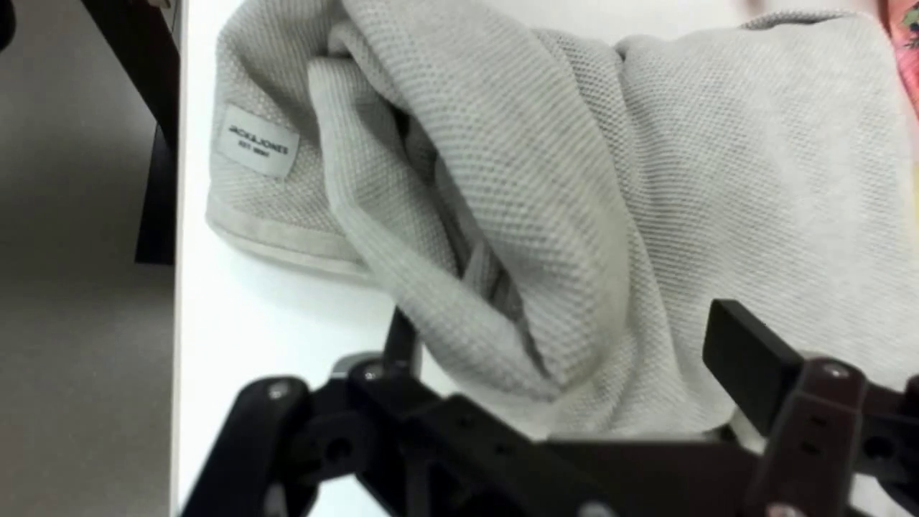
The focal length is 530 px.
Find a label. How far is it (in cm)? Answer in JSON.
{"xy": [258, 141], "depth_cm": 19.9}
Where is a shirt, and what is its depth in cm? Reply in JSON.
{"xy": [496, 164], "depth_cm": 13.5}
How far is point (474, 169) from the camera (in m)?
0.14
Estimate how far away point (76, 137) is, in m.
1.00
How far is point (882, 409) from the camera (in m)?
0.11
